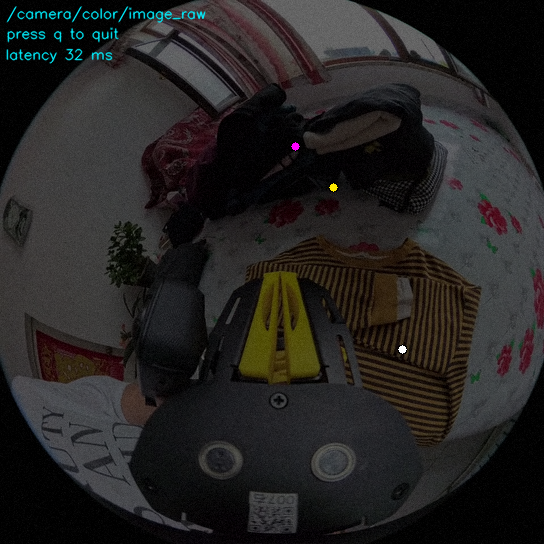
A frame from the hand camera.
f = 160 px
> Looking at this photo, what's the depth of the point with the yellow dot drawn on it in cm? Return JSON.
{"estimate_cm": 40.4}
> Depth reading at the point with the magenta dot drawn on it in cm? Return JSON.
{"estimate_cm": 29.6}
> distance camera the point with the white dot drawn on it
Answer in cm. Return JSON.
{"estimate_cm": 18.6}
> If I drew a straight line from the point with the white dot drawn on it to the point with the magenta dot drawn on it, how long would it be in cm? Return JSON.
{"estimate_cm": 45.8}
